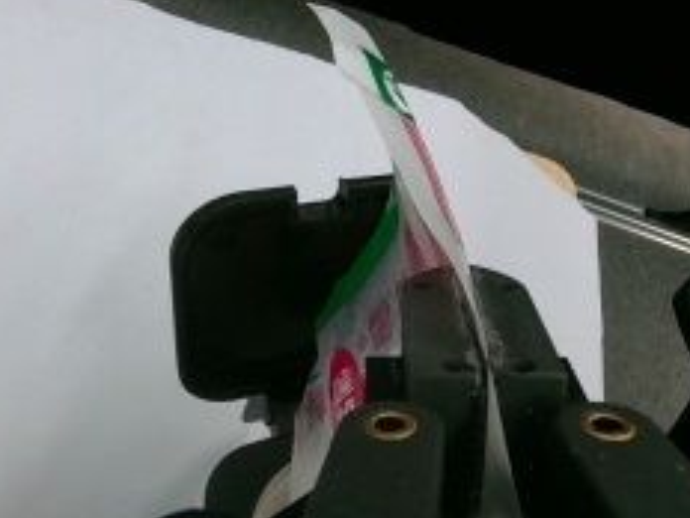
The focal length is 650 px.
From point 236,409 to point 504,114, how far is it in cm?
130.0

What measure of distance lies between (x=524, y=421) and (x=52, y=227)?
30.2 cm

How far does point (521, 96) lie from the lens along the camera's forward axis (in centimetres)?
151.2

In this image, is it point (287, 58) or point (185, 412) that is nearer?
point (185, 412)

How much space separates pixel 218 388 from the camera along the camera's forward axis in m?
0.19

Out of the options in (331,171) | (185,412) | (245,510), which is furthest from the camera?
(331,171)

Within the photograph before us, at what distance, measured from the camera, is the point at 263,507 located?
18.9 centimetres

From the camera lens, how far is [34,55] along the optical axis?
39.5 cm

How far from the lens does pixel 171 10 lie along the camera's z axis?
1.38 meters

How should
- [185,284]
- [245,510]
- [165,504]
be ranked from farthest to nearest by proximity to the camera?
[165,504] > [245,510] > [185,284]

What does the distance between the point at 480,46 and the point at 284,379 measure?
1.29 meters

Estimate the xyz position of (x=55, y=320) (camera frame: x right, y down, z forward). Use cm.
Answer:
(-13.0, 2.8, 30.3)

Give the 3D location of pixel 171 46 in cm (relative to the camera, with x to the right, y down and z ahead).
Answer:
(-10.8, -13.4, 42.2)

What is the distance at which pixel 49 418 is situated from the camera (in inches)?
10.88

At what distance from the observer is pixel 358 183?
168 millimetres

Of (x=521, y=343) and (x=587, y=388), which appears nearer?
(x=521, y=343)

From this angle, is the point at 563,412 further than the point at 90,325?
No

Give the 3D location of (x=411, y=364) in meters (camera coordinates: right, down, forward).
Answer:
(0.009, 0.014, 0.085)

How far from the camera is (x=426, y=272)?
12.5 cm

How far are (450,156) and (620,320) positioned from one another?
91.8 cm

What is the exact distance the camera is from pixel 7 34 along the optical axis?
0.40 meters

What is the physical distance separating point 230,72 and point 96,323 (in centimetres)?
19.1

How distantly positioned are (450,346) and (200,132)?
324mm
